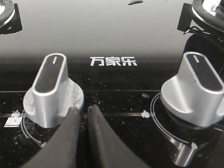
Are the gripper and the silver knob at [51, 90] aligned to within 4.9cm? Write 1 for yes and 0 for no.
=> 1
Give the along-axis distance from the fingertip plane to the silver knob at [51, 90]. Report lengths in cm.
=> 1.4cm
